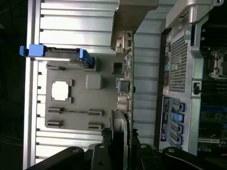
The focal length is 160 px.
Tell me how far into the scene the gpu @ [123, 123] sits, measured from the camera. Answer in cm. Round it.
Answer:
13 cm.
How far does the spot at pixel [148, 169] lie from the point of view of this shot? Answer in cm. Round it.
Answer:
Close to 8 cm.
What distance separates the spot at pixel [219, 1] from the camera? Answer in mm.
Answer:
It's 262 mm away.
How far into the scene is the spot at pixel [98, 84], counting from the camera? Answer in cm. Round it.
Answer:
It's roughly 29 cm from the lens.
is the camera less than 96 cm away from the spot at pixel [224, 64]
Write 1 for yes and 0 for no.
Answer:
1
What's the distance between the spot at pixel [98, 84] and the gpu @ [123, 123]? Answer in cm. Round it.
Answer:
Close to 17 cm.
